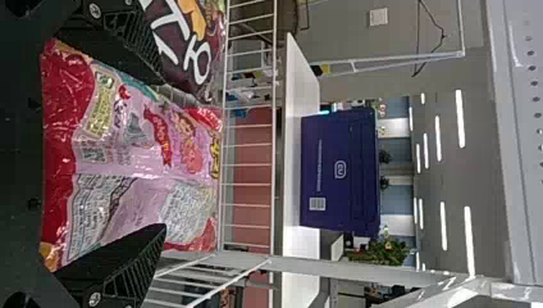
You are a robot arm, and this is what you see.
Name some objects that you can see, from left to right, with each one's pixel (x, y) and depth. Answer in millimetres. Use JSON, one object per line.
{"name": "dark blue box", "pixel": [340, 164], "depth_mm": 1172}
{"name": "white wire rack", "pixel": [516, 41], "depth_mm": 282}

